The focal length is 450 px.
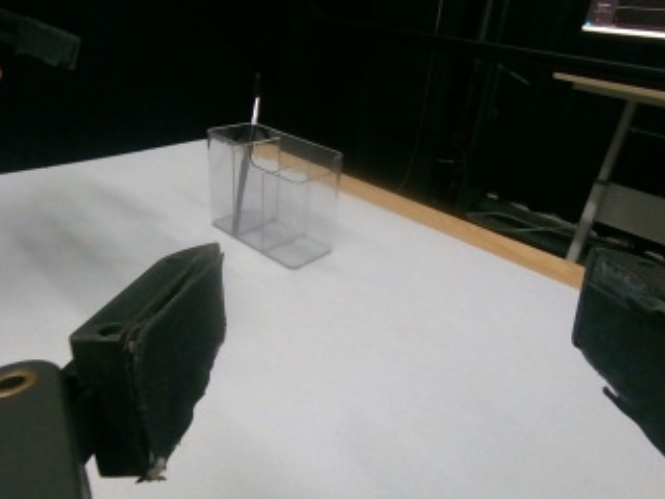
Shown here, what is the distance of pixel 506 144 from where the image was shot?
2.08 meters

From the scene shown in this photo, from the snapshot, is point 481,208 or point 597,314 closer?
point 597,314

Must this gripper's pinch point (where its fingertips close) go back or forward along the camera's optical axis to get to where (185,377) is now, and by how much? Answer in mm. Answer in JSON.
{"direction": "back", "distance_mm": 30}

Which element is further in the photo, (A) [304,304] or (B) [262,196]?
(B) [262,196]

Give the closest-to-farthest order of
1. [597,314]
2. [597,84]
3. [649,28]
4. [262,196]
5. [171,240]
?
1. [597,314]
2. [262,196]
3. [171,240]
4. [597,84]
5. [649,28]

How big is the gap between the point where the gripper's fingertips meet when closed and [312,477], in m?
0.18

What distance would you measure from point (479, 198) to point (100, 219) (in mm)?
1942

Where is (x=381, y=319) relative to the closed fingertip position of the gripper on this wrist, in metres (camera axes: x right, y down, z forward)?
(0.026, 0.050, 0.256)

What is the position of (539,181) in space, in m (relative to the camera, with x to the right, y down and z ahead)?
(0.978, -0.319, 2.082)

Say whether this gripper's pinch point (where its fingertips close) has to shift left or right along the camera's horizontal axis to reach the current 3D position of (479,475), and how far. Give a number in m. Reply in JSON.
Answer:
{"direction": "right", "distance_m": 0.068}

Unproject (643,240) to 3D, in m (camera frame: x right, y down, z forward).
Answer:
(1.319, -0.040, 1.842)

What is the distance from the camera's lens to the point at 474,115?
5.721ft

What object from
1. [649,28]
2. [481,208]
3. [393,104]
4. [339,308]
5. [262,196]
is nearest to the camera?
[339,308]

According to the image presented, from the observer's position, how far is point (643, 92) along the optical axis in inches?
38.51

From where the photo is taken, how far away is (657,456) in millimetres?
268

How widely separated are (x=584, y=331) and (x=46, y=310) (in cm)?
37.0

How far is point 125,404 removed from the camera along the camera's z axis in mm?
69

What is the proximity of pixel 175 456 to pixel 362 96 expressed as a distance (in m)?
1.63

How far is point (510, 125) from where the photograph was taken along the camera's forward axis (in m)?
2.03

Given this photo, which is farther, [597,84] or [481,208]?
[481,208]

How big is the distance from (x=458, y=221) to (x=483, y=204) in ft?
5.60

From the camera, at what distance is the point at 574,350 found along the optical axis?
35.1cm

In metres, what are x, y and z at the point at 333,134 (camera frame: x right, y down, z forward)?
(0.007, -0.450, 1.766)

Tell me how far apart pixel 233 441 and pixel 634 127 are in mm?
1896

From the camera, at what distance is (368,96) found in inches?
66.87

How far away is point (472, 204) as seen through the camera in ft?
6.89
